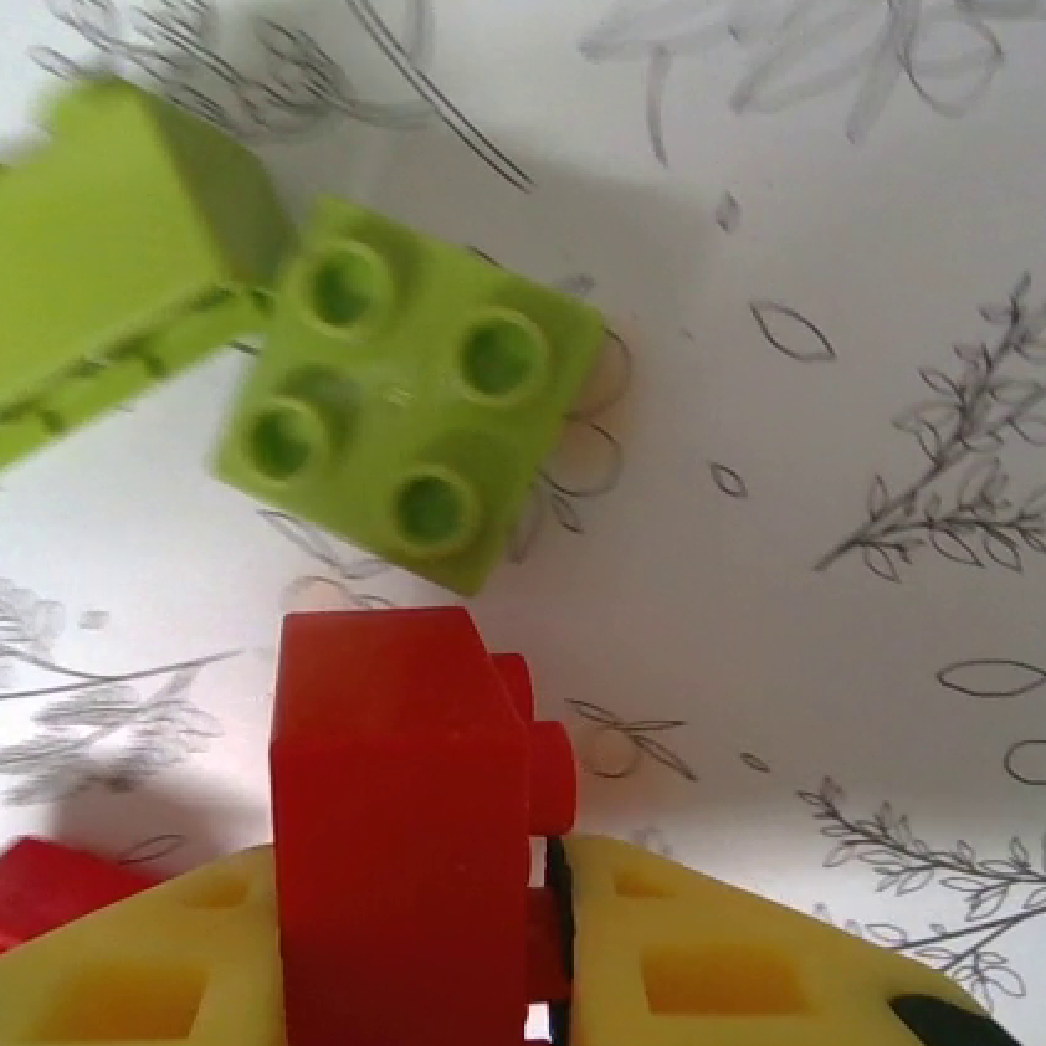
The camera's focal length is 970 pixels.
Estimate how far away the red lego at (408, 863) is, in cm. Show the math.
Actual size ≈ 1.9 cm
Edge pixels: (277, 863), (527, 863)
Size in pixels = 527 − 277 = 250 px
Distance from the camera = focal length × actual size / size in pixels = 970 × 1.9 / 250 = 7.4 cm
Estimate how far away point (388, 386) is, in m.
0.096
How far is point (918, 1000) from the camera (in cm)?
6.1
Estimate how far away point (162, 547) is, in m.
0.126
